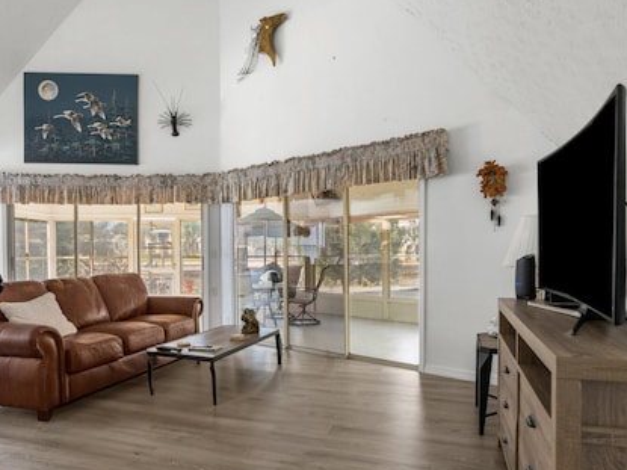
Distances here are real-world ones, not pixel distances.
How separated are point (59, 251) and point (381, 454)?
5942 mm

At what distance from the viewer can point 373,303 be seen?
5772mm

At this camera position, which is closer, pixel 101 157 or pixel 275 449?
pixel 275 449

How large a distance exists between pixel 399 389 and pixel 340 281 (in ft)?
5.47

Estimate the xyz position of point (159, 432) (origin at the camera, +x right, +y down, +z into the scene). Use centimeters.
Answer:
(-103, 133, 295)

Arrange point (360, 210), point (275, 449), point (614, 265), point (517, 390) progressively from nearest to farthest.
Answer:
point (614, 265), point (517, 390), point (275, 449), point (360, 210)

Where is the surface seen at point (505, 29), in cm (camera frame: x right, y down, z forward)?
(109, -117, 268)

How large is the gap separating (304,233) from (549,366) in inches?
172

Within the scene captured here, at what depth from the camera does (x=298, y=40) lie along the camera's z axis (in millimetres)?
5544

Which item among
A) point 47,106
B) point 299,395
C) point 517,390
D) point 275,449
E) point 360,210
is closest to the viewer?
point 517,390

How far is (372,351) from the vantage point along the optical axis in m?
5.17

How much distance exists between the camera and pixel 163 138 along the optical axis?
6.43 m

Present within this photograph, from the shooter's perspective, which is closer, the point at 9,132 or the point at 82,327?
the point at 82,327

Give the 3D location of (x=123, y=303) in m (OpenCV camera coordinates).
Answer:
(-2.13, 0.77, 4.99)

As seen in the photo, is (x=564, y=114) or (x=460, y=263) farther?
(x=460, y=263)

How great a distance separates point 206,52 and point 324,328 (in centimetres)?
411

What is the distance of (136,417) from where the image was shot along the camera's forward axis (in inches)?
127

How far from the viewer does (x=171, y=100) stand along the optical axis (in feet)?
21.0

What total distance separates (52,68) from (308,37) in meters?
3.72

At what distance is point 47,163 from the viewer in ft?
20.8

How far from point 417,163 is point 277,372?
2.47 metres

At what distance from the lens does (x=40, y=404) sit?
315 cm

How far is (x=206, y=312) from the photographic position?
646 centimetres
